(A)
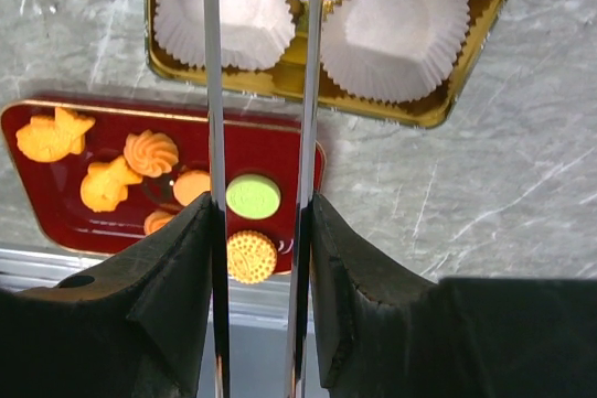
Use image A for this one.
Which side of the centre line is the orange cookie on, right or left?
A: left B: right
A
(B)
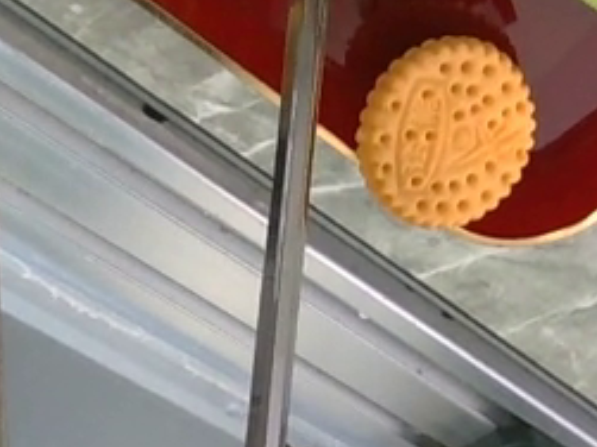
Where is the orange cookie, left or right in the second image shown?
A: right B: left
A
